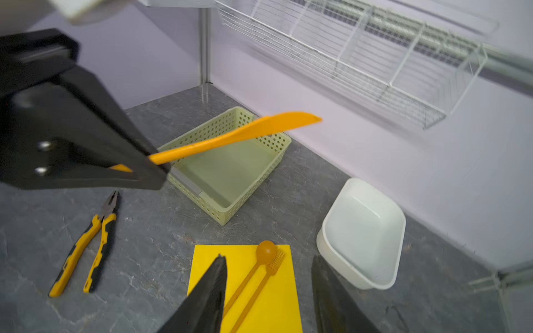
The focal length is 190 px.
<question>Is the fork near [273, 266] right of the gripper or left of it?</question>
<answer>It's right for the fork near [273, 266].</answer>
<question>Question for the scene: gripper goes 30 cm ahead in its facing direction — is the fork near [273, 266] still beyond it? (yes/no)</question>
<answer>no</answer>
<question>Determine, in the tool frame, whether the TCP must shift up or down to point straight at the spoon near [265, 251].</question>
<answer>To aim directly at the spoon near [265, 251], the end effector must shift, in its own frame, down.</answer>
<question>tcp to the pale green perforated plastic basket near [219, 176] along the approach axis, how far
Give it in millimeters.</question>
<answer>I'd say 370 mm.</answer>
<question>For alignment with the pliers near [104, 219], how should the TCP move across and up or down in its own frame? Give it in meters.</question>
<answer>To line the gripper up with the pliers near [104, 219] in its own frame, it should move 0.312 m left and 0.167 m down.</answer>
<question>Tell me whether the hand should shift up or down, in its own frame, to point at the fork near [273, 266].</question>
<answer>In gripper coordinates, pointing straight at the fork near [273, 266] requires the gripper to move down.</answer>
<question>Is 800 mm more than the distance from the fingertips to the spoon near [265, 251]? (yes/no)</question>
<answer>yes</answer>
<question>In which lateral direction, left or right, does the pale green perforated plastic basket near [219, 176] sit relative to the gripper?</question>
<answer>Confirmed: left.</answer>
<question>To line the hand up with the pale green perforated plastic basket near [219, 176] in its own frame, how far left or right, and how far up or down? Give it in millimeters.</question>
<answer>It's 129 mm left and 175 mm down in the gripper's frame.</answer>
